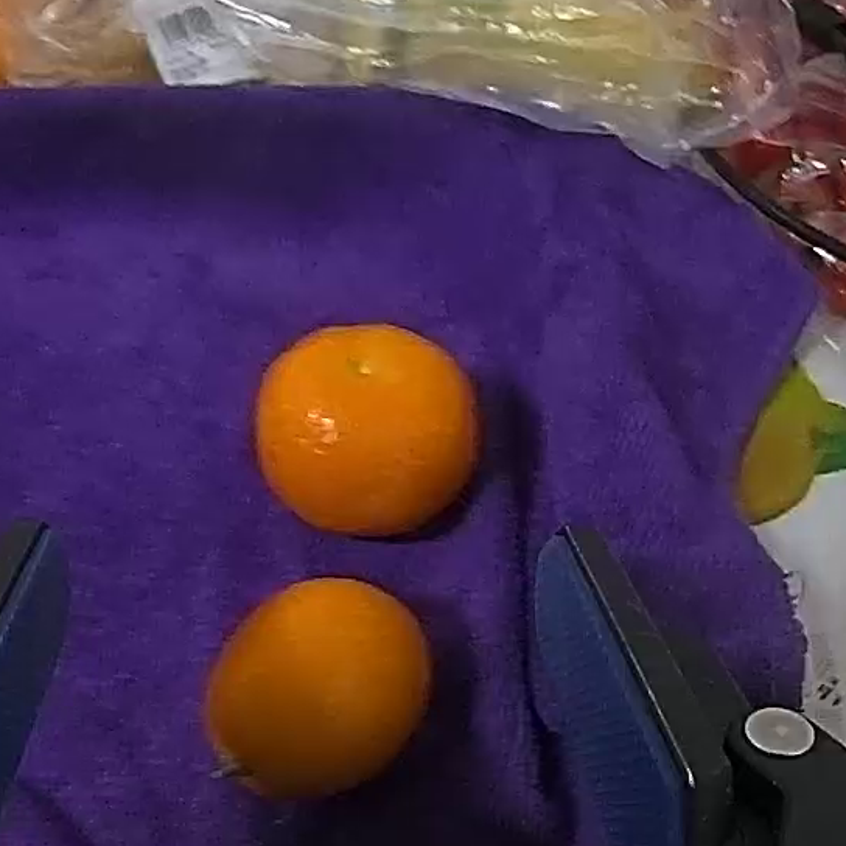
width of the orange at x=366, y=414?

Around 40mm.

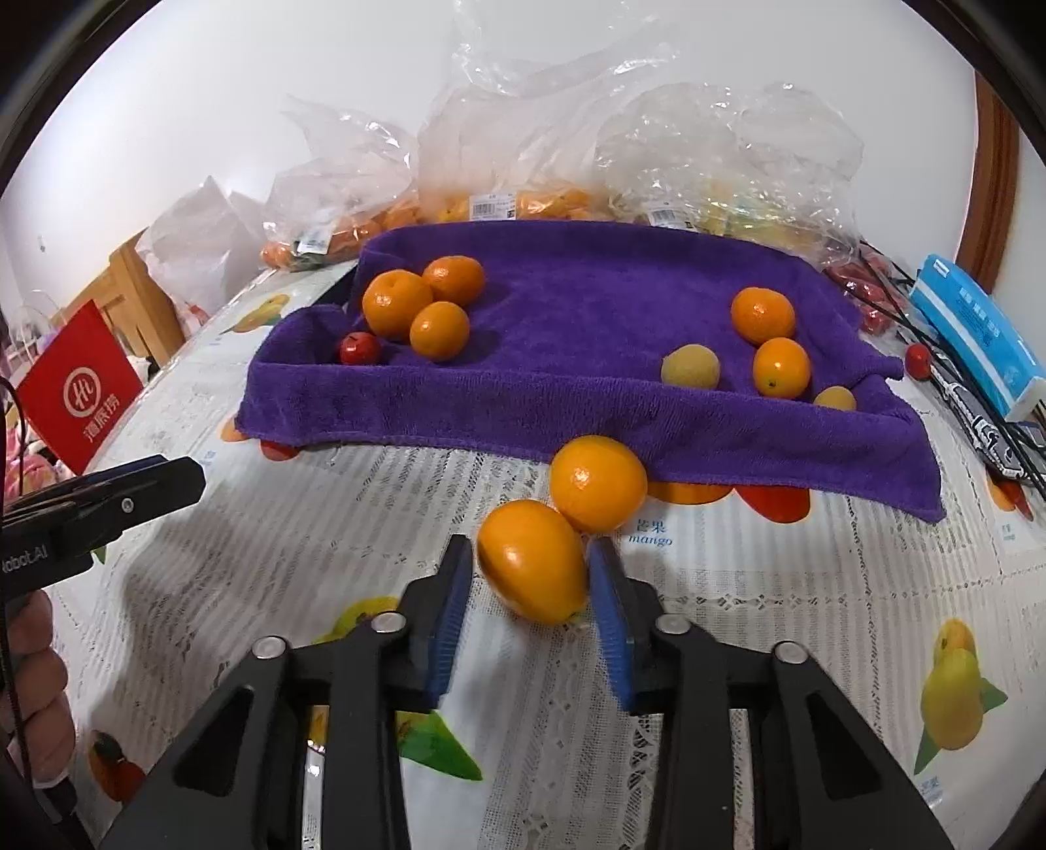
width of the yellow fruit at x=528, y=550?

Around 40mm.

